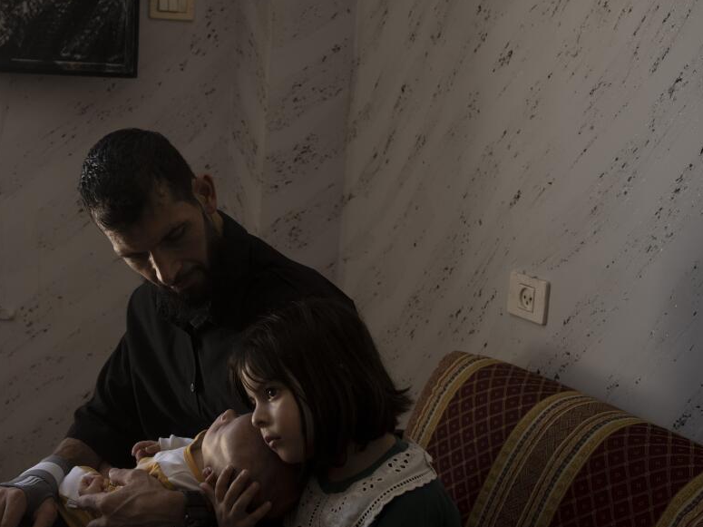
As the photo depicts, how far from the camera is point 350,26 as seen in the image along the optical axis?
113 inches

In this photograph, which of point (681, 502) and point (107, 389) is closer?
point (681, 502)

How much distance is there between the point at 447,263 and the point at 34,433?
1242mm

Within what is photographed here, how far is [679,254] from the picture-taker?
187 centimetres

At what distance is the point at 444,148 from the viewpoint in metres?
2.50

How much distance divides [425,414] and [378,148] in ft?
3.10

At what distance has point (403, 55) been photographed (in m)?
2.66

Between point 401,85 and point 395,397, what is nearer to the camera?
point 395,397

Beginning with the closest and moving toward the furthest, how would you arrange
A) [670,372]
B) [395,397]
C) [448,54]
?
[395,397], [670,372], [448,54]

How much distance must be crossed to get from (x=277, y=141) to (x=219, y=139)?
0.22 meters

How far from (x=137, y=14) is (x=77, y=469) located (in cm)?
138

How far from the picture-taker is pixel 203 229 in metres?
1.80

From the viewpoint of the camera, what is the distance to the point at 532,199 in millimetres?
2221

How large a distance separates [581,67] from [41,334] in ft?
5.22

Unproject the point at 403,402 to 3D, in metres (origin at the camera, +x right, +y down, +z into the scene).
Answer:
(0.07, 0.19, 1.55)

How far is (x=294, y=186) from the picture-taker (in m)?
2.90

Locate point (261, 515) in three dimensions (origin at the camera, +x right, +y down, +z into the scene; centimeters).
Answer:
(-13, 35, 154)

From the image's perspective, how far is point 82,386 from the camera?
2.95 meters

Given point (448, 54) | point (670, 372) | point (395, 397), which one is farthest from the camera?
point (448, 54)

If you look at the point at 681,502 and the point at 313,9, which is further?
the point at 313,9

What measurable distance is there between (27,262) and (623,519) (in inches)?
69.7

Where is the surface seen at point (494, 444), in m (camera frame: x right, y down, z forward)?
(0.24, 0.30, 1.85)

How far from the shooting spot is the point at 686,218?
6.09 ft
